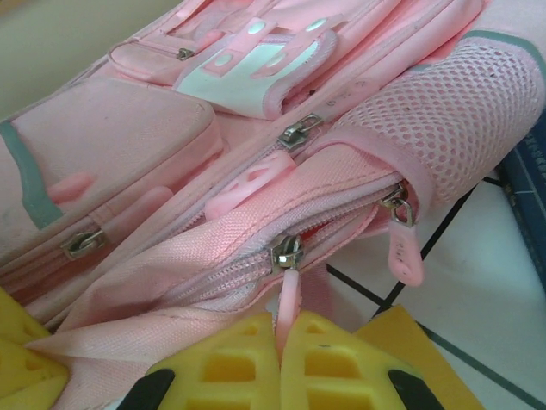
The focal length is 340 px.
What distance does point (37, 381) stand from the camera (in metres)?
0.090

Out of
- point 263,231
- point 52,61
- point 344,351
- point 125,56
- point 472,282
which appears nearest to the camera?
point 344,351

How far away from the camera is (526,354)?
0.469 feet

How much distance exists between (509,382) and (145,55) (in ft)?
1.062

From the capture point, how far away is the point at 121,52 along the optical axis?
11.90 inches

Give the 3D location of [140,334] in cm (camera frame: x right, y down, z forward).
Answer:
(-3.8, 3.7, 9.7)

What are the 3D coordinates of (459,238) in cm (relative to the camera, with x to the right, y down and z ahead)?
(10.1, 1.8, 18.2)

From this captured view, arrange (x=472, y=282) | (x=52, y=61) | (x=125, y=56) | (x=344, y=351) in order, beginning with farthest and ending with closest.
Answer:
(x=52, y=61), (x=125, y=56), (x=472, y=282), (x=344, y=351)

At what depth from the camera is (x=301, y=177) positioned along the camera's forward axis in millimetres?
100

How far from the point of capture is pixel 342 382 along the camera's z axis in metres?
0.059

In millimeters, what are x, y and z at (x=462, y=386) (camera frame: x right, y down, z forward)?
(73, 70, 129)

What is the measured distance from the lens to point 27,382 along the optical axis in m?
0.087

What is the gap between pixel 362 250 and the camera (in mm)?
195

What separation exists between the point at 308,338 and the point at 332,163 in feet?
0.168

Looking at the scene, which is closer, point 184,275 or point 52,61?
point 184,275

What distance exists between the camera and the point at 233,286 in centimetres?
10.2

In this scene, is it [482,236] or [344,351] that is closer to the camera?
[344,351]

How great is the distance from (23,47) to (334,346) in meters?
0.572

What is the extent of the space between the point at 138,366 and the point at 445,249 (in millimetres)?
157

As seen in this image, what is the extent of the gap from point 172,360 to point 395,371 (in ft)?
0.140

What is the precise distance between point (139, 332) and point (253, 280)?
1.40 inches

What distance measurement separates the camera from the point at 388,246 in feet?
0.628

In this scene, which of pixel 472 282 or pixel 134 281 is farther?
pixel 472 282
